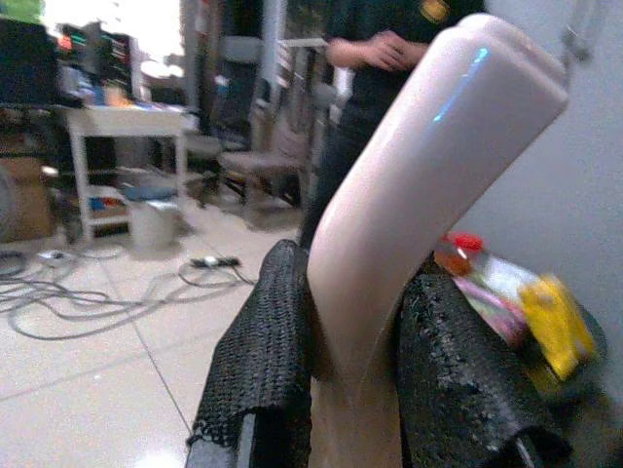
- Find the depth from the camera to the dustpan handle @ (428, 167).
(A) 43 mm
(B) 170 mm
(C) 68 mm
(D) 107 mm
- (C) 68 mm
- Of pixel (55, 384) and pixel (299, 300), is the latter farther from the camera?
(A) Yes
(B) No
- (B) No
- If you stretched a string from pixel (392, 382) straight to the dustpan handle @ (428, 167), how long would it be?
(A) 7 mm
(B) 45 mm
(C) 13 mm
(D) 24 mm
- (B) 45 mm
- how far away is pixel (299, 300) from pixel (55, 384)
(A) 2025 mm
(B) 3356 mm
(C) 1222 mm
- (C) 1222 mm
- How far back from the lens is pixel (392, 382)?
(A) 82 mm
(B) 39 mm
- (A) 82 mm
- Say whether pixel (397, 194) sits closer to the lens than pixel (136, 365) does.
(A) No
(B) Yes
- (B) Yes
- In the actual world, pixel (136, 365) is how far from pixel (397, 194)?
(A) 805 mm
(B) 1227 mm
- (B) 1227 mm
